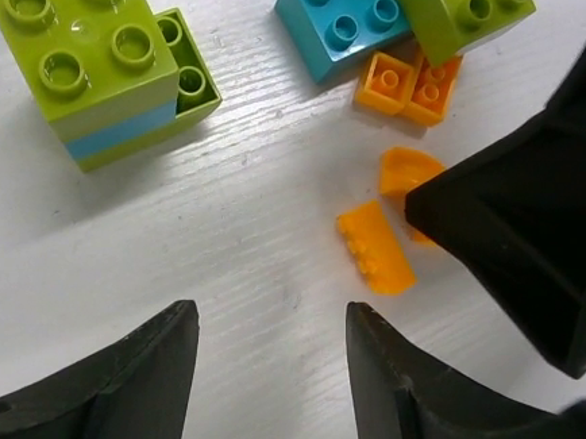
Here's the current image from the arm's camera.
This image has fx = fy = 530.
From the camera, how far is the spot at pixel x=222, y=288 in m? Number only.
0.176

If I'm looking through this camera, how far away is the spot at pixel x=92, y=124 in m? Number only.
0.129

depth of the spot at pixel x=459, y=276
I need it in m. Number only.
0.198

